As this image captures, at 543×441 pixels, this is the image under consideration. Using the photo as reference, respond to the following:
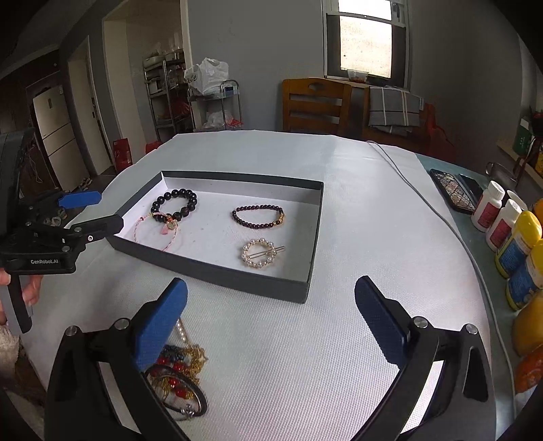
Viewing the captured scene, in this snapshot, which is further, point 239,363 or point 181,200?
point 181,200

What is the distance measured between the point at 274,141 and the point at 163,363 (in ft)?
1.742

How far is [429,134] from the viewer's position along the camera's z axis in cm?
78.3

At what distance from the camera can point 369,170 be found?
0.399 meters

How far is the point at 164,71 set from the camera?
1.660 meters

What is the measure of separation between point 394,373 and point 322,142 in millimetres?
529

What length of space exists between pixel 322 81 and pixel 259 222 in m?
1.098

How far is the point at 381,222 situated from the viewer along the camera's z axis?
279 millimetres

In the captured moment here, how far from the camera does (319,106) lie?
1.050 metres

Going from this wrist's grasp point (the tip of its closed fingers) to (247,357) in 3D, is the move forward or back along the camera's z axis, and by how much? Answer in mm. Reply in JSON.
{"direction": "forward", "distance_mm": 29}

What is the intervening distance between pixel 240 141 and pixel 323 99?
2.649 ft

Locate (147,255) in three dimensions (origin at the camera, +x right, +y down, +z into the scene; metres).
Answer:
(-0.151, 0.041, 0.225)

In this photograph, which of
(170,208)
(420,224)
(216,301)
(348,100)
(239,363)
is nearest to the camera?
(239,363)

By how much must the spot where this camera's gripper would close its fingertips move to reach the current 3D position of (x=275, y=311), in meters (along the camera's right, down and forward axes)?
(0.006, 0.052, 0.064)

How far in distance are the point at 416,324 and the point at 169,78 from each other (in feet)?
8.920

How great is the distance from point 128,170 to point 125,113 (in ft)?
6.604

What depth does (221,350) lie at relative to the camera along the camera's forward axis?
0.163m

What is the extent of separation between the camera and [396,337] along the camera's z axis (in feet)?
0.199

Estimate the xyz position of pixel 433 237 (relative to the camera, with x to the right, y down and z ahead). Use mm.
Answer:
(253, 23, 248)

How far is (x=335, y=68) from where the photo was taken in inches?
39.10

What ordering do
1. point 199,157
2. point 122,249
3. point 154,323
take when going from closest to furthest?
point 154,323 → point 122,249 → point 199,157

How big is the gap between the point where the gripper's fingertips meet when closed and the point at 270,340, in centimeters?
8.4

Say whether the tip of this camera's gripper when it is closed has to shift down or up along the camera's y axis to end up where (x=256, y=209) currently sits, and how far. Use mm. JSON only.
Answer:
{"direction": "up", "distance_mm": 56}

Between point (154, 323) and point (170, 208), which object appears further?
point (170, 208)

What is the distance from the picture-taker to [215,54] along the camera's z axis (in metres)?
1.020

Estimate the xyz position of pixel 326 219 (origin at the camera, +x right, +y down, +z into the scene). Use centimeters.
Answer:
(8.2, -0.4, 29.0)

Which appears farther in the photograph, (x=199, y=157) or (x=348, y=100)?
(x=348, y=100)
